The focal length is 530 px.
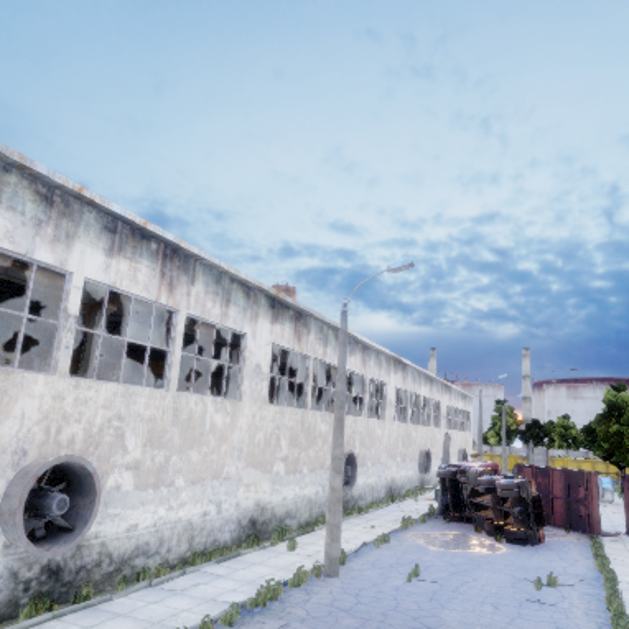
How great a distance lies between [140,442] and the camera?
15543 millimetres

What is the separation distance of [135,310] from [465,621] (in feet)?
47.4

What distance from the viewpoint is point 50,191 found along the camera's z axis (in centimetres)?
1318

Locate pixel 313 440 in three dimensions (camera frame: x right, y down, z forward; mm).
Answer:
(23, 6216, 25808)

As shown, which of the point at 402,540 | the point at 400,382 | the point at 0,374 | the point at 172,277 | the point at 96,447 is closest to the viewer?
the point at 0,374

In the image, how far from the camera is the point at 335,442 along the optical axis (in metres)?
17.3

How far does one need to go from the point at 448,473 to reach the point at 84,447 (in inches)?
821

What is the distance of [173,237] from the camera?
16.5 metres

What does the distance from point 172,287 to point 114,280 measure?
2356mm

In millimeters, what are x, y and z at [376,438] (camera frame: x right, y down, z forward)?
(4098, 8153, 34121)

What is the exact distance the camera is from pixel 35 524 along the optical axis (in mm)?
12043

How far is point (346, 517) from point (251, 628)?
16.1 meters

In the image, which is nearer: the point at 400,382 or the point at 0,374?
the point at 0,374

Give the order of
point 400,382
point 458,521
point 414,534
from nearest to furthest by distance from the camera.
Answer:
1. point 414,534
2. point 458,521
3. point 400,382

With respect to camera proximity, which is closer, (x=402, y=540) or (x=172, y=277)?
(x=172, y=277)

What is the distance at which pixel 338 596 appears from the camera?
14523 millimetres

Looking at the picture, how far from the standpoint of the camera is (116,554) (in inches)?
574

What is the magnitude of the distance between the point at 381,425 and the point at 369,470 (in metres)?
3.42

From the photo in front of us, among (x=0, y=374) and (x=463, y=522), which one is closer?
(x=0, y=374)

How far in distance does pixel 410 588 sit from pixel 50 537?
10004mm

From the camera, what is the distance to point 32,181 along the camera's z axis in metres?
12.7

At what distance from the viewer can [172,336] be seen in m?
17.1

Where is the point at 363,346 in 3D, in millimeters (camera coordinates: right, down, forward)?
(3088, 2052, 32550)
